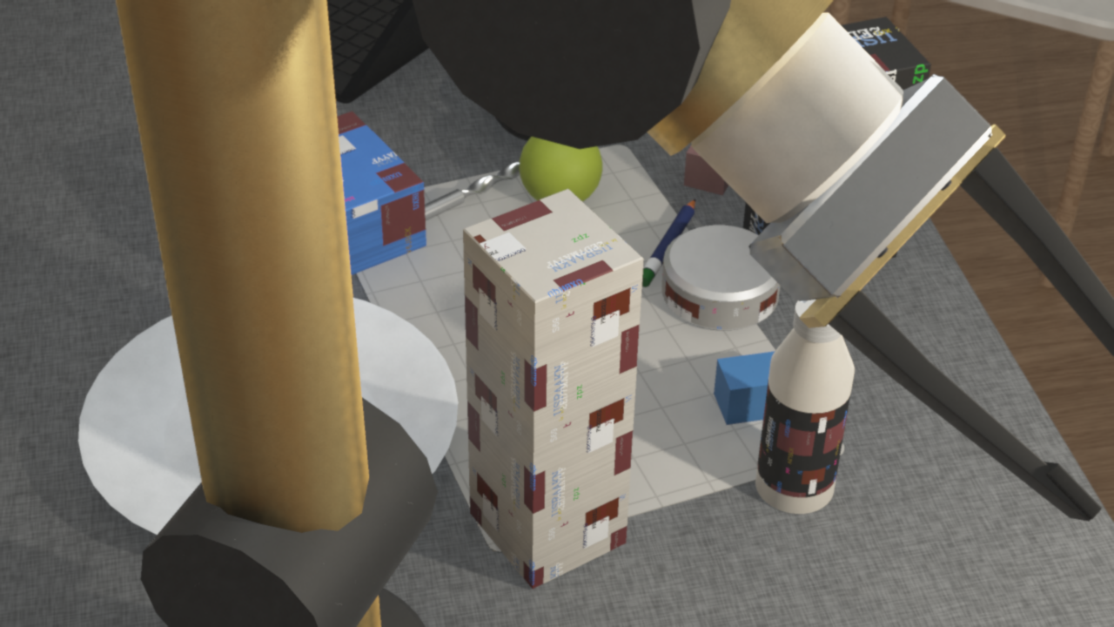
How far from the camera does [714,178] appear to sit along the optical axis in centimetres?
136.6

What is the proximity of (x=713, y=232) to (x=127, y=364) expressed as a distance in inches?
16.70

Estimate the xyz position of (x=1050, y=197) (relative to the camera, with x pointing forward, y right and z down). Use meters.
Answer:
(2.827, 0.793, -0.187)

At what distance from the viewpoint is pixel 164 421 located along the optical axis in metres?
1.169

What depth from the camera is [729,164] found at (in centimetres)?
62.2

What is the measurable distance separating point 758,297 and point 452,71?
2.106 ft

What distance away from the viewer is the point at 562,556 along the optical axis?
3.499ft

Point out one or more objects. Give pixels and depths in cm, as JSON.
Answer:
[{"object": "can", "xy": [717, 279], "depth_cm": 124.0}]

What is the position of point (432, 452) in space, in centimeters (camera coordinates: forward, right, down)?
(113.1, -8.0, 8.9)

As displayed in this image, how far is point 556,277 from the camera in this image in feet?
3.065

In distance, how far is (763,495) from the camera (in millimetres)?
1126

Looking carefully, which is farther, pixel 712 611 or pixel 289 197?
pixel 712 611

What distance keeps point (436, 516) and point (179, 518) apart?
0.278 meters

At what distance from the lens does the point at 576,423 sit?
0.999 m

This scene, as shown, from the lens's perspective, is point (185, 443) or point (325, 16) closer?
point (325, 16)

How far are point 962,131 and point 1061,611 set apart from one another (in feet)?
1.738

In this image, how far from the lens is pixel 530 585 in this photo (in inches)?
42.10
